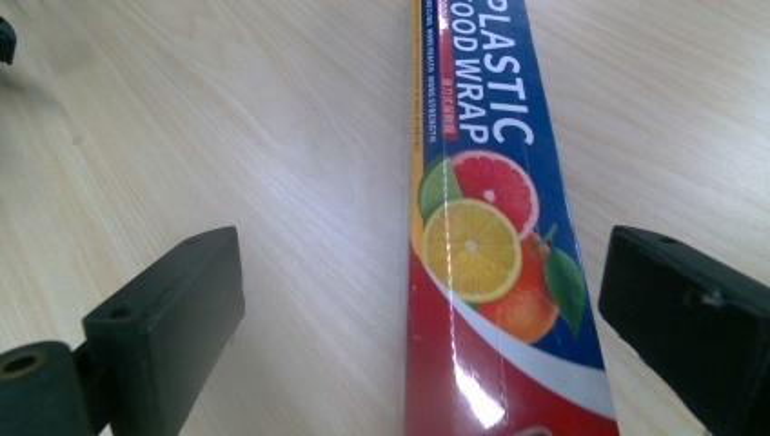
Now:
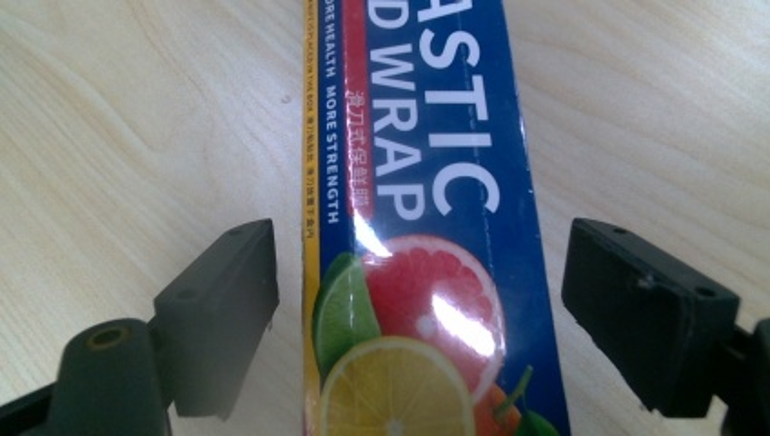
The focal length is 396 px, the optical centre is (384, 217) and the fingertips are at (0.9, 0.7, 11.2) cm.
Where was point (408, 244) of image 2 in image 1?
[478, 154]
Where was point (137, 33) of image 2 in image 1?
[273, 72]
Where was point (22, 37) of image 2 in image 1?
[196, 70]
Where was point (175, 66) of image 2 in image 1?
[298, 93]
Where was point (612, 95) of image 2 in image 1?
[610, 129]
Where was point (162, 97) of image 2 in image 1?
[287, 110]
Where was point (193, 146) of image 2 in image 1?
[306, 141]
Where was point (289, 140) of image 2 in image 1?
[376, 142]
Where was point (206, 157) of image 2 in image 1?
[315, 148]
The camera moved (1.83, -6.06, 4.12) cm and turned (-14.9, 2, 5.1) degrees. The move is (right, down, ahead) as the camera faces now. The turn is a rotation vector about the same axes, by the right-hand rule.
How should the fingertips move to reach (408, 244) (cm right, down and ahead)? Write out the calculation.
Same point in image 1: (478, 154)
Lens distortion: small
With the camera's turn undone = (478, 154) rotated by (14.9, -2, -5.1) degrees = (459, 34)
Shift in y = 34 - 244 = -210 px
Pixels from centre = 34 - 217 = -183 px
Depth = (focal length * move down - pixels from centre * move ahead) / shift = (396 * (-6.06) - (-183) * 4.12) / (-210) = (-2399.76 - (-753.96)) / (-210) = -1645.8 / (-210) = 7.8 cm
Right of the camera = (x - centre x) * depth / focal length = (408 - 384) * 7.8 / 396 = 0.5 cm
Down from the camera = (y - centre y) * depth / focal length = (244 - 217) * 7.8 / 396 = 0.5 cm
From the fingertips = (right, down, depth) - fingertips = (0.5, 0.5, 7.8) - (0.9, 0.7, 11.2) = (-0.4, -0.2, -3.4) cm
Would the fingertips close on that exact spot? maybe
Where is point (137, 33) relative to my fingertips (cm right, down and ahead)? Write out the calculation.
Same point in image 1: (273, 72)
Lens distortion: small
With the camera's turn undone = (273, 72) rotated by (14.9, -2, -5.1) degrees = (221, -49)
Shift in x = 221 - 137 = 84 px
Pixels from centre = 221 - 384 = -163 px
Depth = (focal length * move right - pixels from centre * move ahead) / shift = (396 * 1.83 - (-163) * 4.12) / 84 = (724.68 - (-671.56)) / 84 = 1396.24 / 84 = 16.6 cm
Right of the camera = (x - centre x) * depth / focal length = (137 - 384) * 16.6 / 396 = -10.4 cm
Down from the camera = (y - centre y) * depth / focal length = (33 - 217) * 16.6 / 396 = -7.7 cm
From the fingertips = (right, down, depth) - fingertips = (-10.4, -7.7, 16.6) - (0.9, 0.7, 11.2) = (-11.3, -8.4, 5.4) cm
Would the fingertips close on that exact spot? no
